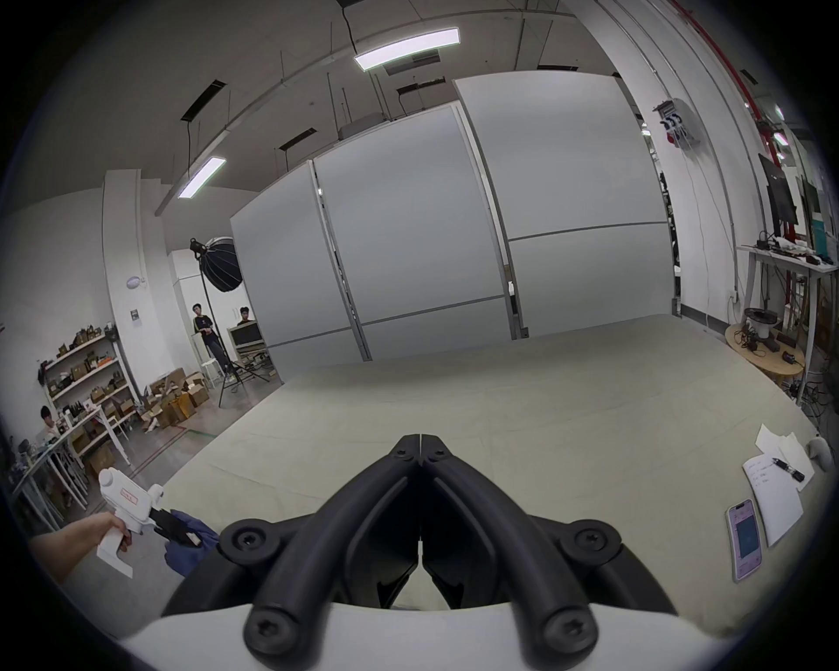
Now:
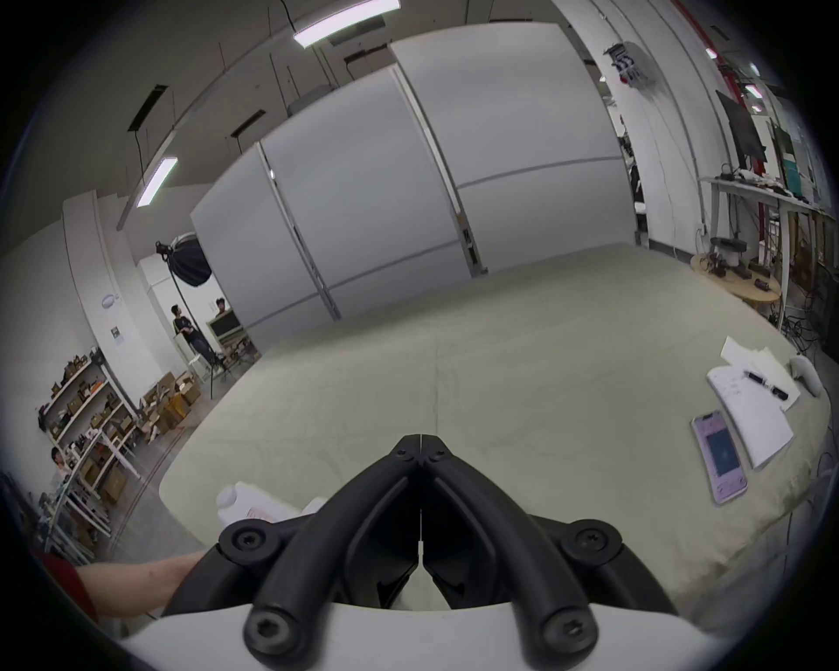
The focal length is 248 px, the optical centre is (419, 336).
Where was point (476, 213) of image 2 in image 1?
[523, 269]
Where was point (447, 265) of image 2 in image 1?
[487, 319]
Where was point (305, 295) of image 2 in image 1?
[336, 327]
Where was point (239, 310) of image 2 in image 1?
[264, 326]
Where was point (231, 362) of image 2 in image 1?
[245, 373]
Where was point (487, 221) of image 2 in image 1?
[534, 278]
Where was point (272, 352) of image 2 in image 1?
[296, 383]
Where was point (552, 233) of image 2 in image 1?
[595, 297]
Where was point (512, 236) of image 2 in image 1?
[556, 296]
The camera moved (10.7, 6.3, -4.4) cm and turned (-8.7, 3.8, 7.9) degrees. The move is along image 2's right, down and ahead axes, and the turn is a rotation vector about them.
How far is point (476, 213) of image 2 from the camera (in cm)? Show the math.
In image 1: (523, 269)
Lens distortion: too large to triangulate
Estimated depth ~ 128.9 cm
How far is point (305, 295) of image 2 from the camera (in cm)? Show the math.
In image 1: (336, 327)
Lens distortion: too large to triangulate
Estimated depth ~ 165.9 cm
